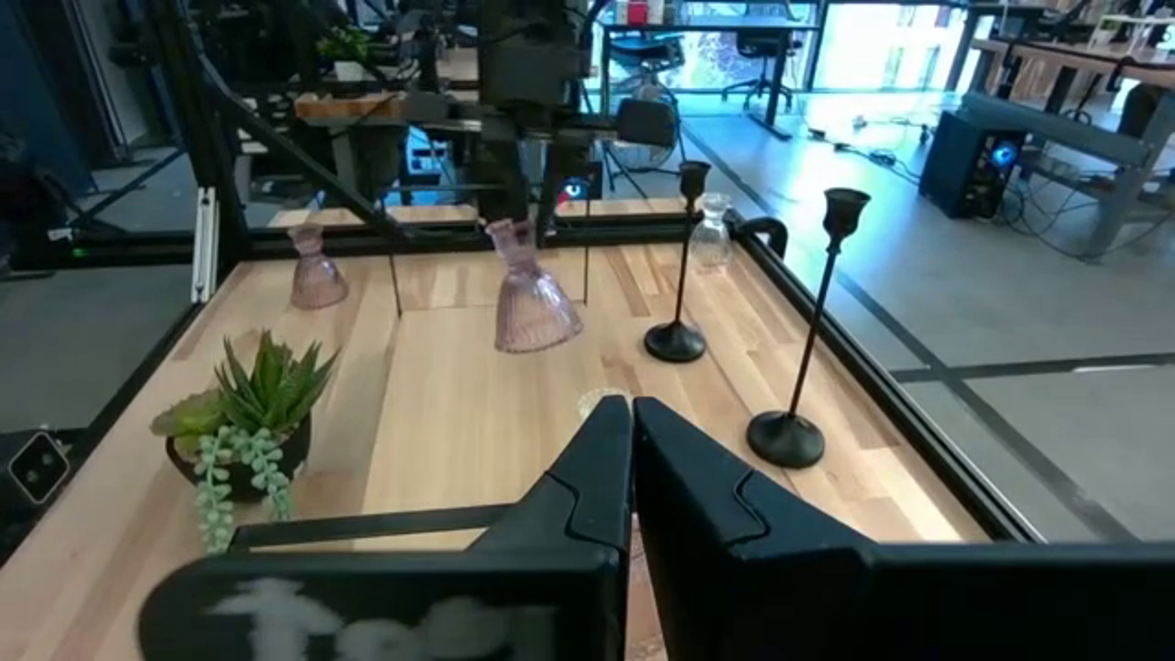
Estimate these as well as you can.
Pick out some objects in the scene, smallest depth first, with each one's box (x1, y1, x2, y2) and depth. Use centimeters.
1. potted succulent plant: [151, 330, 336, 553]; 43.2 cm
2. black candlestick holder: [745, 189, 870, 468]; 52.9 cm
3. black candlestick holder: [644, 160, 711, 364]; 66.0 cm
4. clear glass vase: [688, 193, 733, 270]; 86.9 cm
5. black computer tower: [920, 108, 1026, 218]; 307.1 cm
6. black office chair: [722, 29, 804, 112]; 417.7 cm

